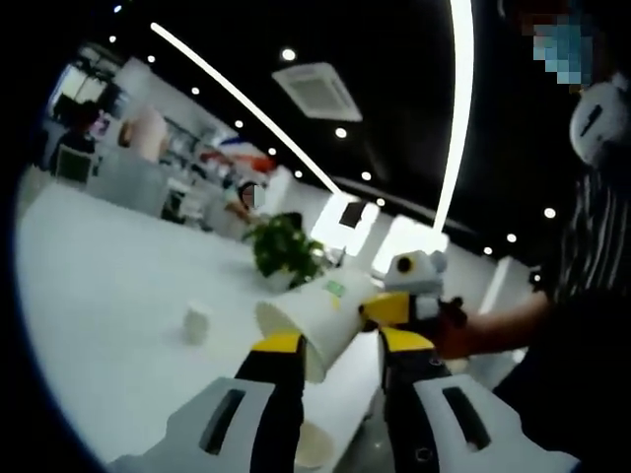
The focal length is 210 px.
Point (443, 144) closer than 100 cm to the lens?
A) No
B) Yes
A)
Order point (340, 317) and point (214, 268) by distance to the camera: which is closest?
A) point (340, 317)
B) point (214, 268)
A)
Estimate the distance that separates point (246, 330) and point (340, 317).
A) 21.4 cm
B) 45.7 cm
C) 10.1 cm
B)
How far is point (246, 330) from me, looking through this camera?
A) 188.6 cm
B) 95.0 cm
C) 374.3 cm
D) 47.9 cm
D)
